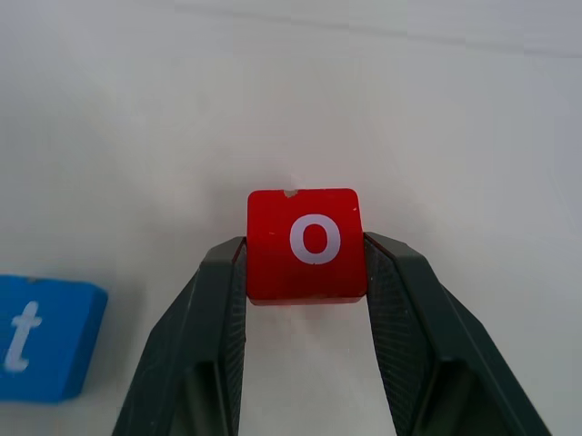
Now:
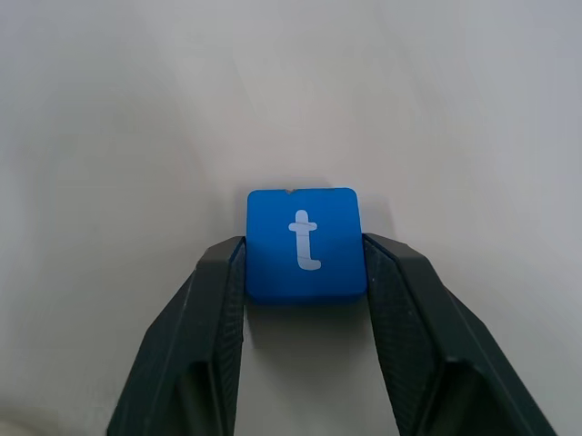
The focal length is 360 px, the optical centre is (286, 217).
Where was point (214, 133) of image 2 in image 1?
[53, 213]
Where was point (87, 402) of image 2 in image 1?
out of view
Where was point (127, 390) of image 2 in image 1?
on the gripper
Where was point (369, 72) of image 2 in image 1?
[207, 130]
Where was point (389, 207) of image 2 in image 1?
hidden
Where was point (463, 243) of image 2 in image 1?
hidden
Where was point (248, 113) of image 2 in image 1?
[88, 188]
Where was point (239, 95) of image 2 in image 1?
[78, 169]
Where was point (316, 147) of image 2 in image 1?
[154, 216]
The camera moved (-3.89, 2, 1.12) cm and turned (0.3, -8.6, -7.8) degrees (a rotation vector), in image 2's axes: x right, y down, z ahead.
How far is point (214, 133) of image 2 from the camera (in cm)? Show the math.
Match in image 1: (53, 213)
Lens distortion: small
Corrected for the turn = (53, 213) rotated by (-0.3, 8.6, 7.8) degrees = (126, 190)
Parallax in x = 126 - 214 = -88 px
Pixels from centre = 126 - 286 = -160 px
Depth = (focal length * move right - pixels from centre * move ahead) / parallax = (360 * (-3.89) - (-160) * 1.12) / (-88) = (-1400.4 - (-179.2)) / (-88) = -1221.2 / (-88) = 13.9 cm
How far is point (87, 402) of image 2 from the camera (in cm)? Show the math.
Match in image 1: out of view, so can't triangulate
Depth by eye: about 9.3 cm
